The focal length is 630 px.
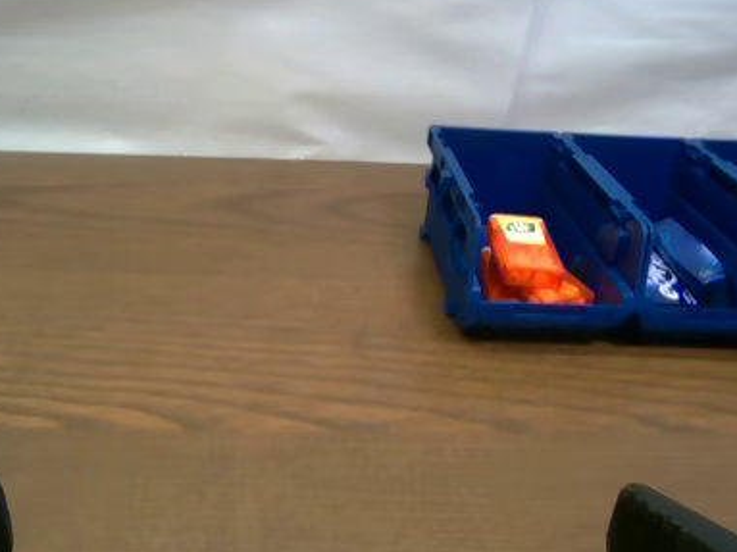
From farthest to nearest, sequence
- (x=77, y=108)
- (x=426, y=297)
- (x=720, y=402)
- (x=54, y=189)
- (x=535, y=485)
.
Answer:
(x=77, y=108) → (x=54, y=189) → (x=426, y=297) → (x=720, y=402) → (x=535, y=485)

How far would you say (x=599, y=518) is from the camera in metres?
0.29

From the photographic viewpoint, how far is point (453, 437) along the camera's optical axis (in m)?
0.32

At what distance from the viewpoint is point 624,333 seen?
1.307 ft

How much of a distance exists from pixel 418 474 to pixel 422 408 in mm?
45

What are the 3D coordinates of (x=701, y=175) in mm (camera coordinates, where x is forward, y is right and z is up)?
(469, 232, 70)

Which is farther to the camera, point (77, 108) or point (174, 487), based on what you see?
point (77, 108)

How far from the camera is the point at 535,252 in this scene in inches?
15.61

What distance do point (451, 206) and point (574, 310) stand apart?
10.0 centimetres

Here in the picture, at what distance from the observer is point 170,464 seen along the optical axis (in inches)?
11.09

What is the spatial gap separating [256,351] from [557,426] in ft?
0.55

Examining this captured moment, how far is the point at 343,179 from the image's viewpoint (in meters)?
0.57

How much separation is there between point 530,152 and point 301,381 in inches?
10.01

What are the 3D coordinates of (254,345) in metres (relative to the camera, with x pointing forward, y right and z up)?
(0.362, -0.067, -0.041)

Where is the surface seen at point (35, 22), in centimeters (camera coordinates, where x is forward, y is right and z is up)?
(50.0, -28.1, 21.5)

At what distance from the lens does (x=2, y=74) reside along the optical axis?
51.9cm

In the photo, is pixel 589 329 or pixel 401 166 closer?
pixel 589 329

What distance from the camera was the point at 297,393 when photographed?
0.33 m

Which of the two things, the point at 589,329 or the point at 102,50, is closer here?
the point at 589,329

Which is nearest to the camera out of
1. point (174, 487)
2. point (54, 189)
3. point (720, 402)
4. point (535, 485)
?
point (174, 487)

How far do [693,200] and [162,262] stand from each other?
0.38 metres

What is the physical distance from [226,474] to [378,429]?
0.265 feet

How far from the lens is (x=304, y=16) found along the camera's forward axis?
52.3cm
